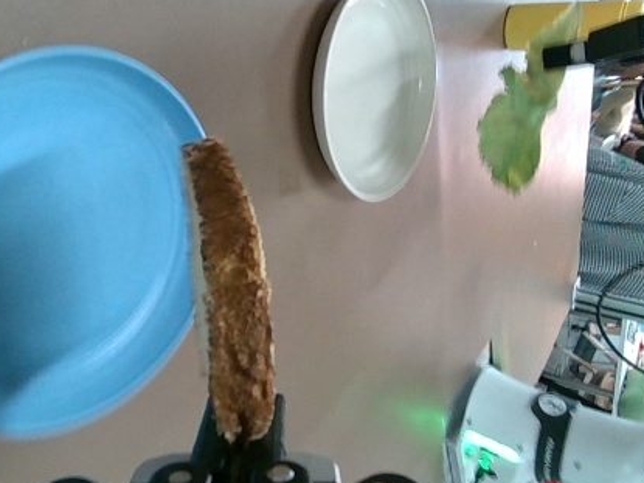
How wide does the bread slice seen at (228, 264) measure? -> Probably around 0.02 m.
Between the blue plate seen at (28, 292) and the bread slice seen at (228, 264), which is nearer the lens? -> The bread slice sits closer.
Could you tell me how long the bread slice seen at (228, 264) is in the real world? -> Looks like 0.07 m.
